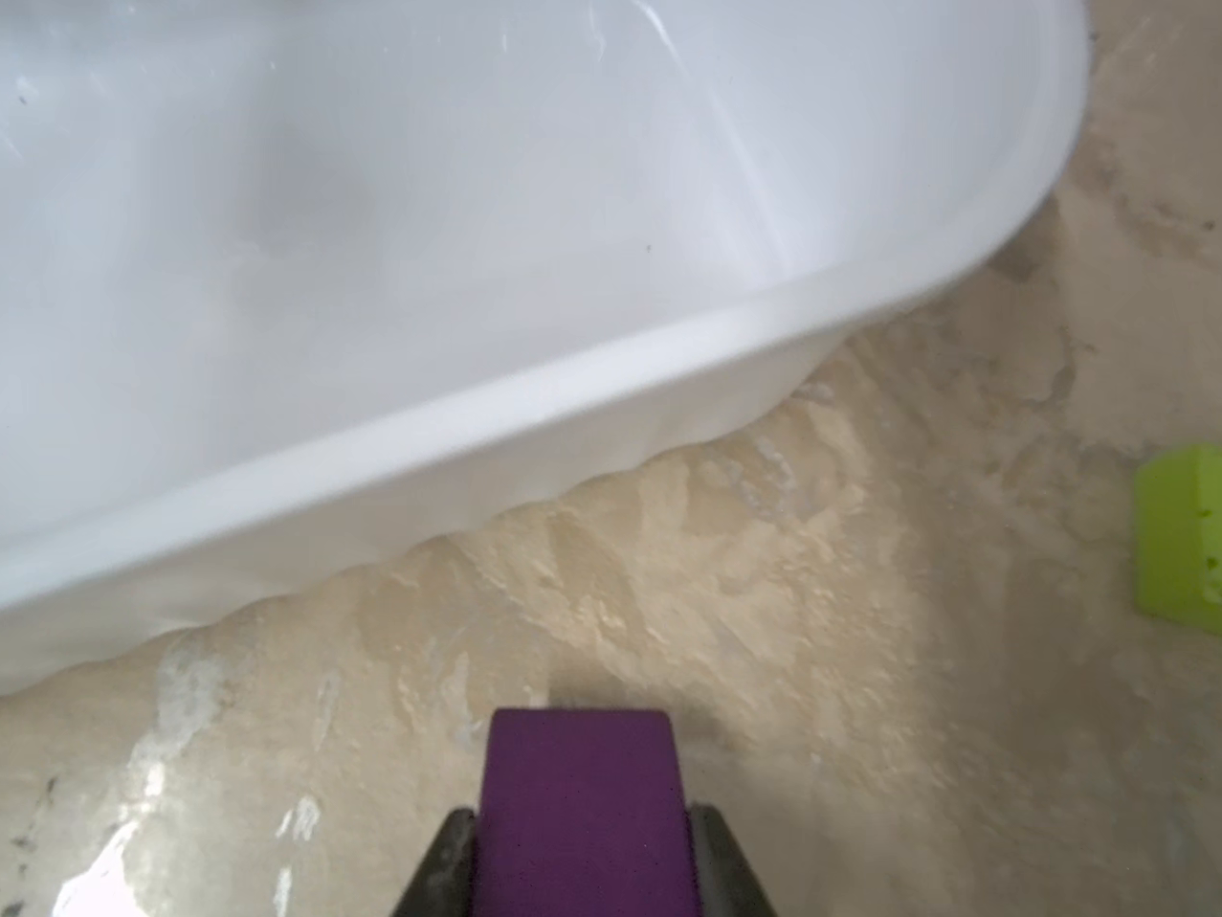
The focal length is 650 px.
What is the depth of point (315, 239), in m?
0.14
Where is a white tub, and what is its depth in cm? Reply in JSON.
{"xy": [204, 252], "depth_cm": 14.2}
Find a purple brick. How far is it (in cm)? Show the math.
Position in the image: (555, 870)
Edge pixels: (472, 890), (696, 890)
Size in the image = 696 - 472 = 224 px
Physical size ≈ 2.8 cm
Distance from the camera = focal length * physical size / size in the image = 650 * 2.8 / 224 = 8.1 cm
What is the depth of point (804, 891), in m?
0.11
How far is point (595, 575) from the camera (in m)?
0.13
